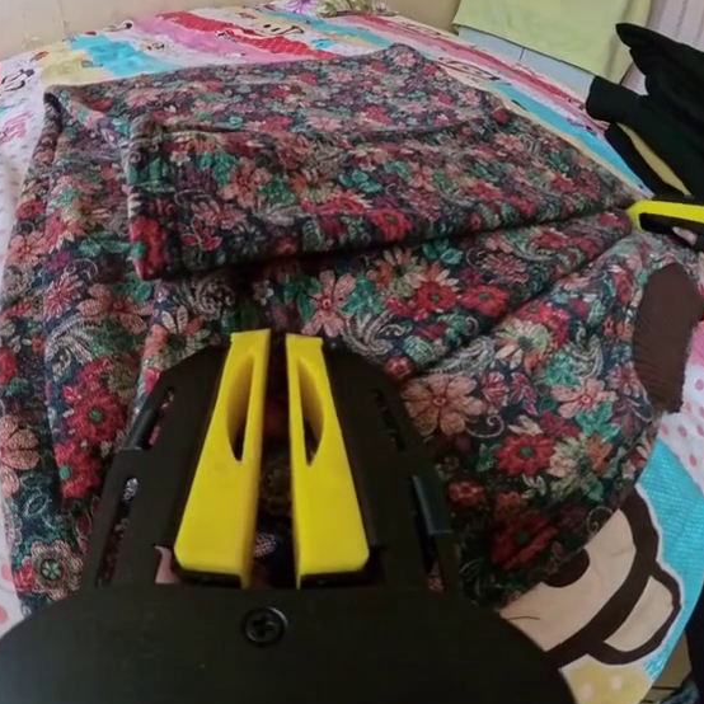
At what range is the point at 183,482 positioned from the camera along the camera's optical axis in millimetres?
69

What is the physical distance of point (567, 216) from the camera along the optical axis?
0.260 m

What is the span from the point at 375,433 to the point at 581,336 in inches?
5.80

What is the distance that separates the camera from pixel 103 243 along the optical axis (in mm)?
157

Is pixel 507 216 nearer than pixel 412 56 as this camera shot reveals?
Yes

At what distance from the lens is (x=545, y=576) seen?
0.115 m

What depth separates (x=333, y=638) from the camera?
0.148 feet

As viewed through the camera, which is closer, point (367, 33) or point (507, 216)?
point (507, 216)

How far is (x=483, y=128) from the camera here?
33.4 cm

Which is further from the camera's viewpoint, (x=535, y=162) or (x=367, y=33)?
(x=367, y=33)

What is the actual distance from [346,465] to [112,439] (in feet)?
0.291

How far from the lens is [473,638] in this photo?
0.155ft

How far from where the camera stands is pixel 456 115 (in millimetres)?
366

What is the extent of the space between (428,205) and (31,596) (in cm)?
25.4

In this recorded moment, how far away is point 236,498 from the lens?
0.069m

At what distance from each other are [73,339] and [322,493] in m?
0.125

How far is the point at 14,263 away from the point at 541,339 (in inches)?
11.22

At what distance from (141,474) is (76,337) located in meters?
0.094

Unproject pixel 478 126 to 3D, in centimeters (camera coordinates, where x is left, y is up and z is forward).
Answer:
(-14.6, 23.7, 33.6)

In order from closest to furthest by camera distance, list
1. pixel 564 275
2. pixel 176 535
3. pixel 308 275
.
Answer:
pixel 176 535, pixel 308 275, pixel 564 275

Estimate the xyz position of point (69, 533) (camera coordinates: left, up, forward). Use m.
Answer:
(0.088, -0.060, 0.083)

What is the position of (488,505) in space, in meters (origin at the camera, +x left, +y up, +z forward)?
(-0.050, -0.053, 0.117)

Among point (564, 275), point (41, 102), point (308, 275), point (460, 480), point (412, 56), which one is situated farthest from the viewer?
point (412, 56)
